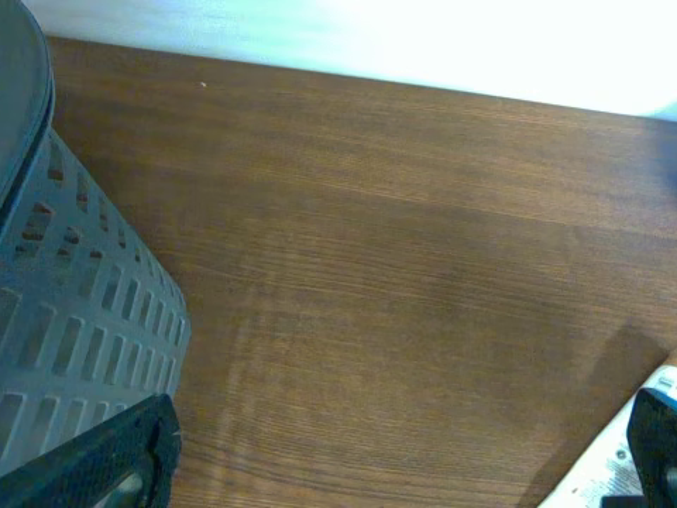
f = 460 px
Q1. How far do the fingertips need to slide left or right to match up with the grey slatted basket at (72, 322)? Give it in mm.
A1. Left: 163 mm

Q2. Would the grey slatted basket remain out ahead of the end effector after it moves 70 mm forward?
A2. Yes

